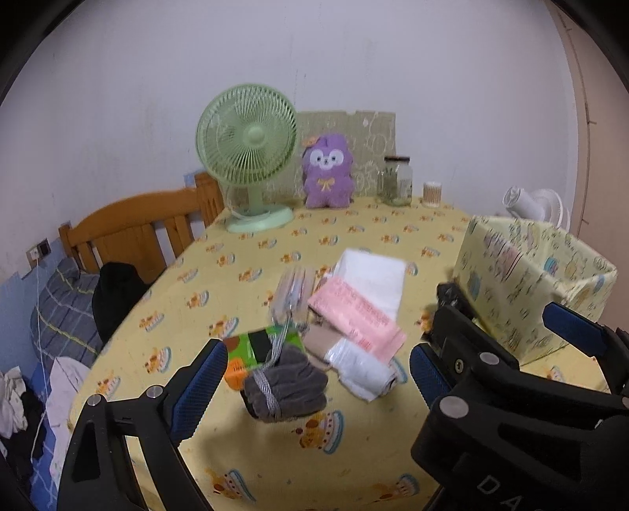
The point at (453, 146) and the grey rolled cloth at pixel (286, 383): distance? The distance is about 844 millimetres.
Estimate the distance from the camera to the grey rolled cloth at pixel (286, 383). Estimated at 153 millimetres.
Quick one: depth of the point at (275, 224)? About 538 millimetres from the camera.
